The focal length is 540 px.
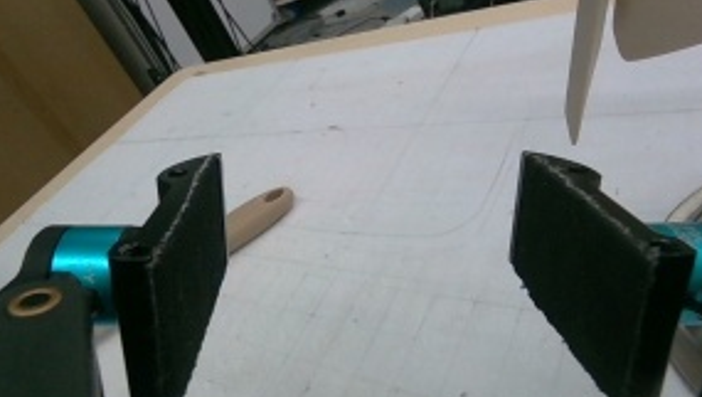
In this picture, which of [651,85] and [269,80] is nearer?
[651,85]

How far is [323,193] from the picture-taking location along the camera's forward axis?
34.5cm

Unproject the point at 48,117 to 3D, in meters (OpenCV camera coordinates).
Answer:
(-1.089, -0.291, 1.836)

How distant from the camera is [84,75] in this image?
194.0 centimetres

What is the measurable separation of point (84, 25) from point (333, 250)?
6.731ft

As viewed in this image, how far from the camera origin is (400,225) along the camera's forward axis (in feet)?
0.961

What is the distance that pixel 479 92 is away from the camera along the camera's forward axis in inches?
14.21

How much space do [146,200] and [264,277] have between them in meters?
0.189

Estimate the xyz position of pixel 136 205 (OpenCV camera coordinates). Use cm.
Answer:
(-18.2, 0.6, 44.4)

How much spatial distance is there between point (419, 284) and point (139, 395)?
196mm

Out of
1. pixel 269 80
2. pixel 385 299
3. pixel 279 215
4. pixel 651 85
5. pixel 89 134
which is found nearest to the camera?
pixel 385 299

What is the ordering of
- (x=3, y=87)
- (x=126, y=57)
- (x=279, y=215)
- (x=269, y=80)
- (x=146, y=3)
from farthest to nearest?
(x=126, y=57), (x=3, y=87), (x=146, y=3), (x=269, y=80), (x=279, y=215)

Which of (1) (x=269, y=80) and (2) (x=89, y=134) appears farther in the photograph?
(2) (x=89, y=134)

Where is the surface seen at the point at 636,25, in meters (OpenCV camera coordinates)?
(0.093, -0.057, 0.178)

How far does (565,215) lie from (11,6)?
214.3 cm

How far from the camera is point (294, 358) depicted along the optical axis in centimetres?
25.3

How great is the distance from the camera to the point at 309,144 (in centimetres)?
40.2

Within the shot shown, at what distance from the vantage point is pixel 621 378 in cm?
7.6

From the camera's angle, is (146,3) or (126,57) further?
(126,57)

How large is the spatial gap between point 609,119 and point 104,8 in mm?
2185

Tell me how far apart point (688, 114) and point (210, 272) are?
0.265 m

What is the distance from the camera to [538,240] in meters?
0.098

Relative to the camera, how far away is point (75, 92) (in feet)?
6.269
